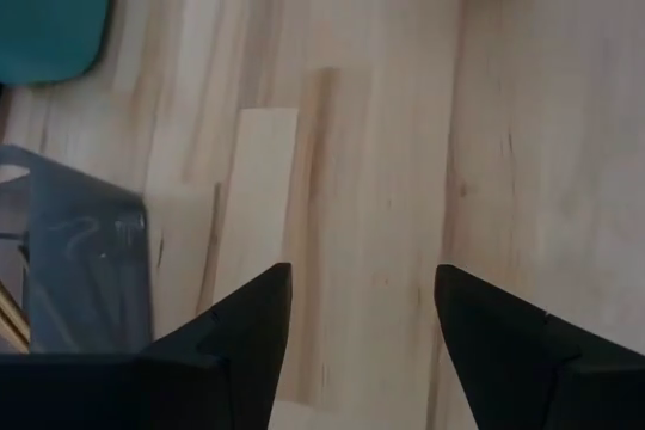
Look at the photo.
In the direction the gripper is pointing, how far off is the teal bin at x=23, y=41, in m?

0.182

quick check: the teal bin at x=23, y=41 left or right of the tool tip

left

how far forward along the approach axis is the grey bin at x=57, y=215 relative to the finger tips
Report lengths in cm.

9.6

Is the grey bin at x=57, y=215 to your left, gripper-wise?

yes

